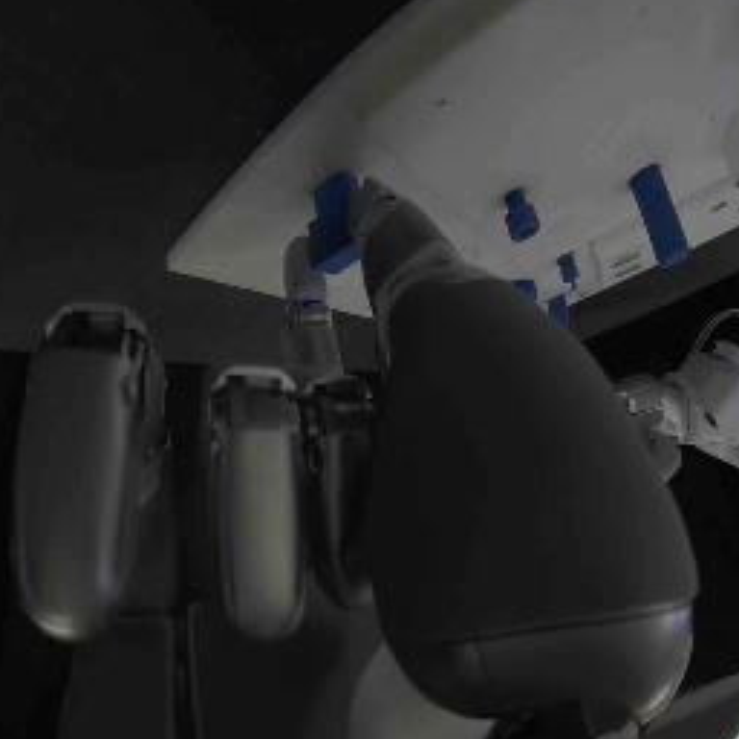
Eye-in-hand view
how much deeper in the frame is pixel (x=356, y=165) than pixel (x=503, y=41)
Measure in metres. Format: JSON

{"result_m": 0.055}

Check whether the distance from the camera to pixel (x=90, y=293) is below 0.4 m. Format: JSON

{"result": true}

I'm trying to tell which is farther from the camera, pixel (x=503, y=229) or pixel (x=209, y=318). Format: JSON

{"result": "pixel (x=209, y=318)"}

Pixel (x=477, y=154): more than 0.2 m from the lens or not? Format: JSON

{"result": false}

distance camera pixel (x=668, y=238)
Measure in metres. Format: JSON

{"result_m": 0.137}

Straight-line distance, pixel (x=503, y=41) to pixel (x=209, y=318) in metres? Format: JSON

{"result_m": 0.212}

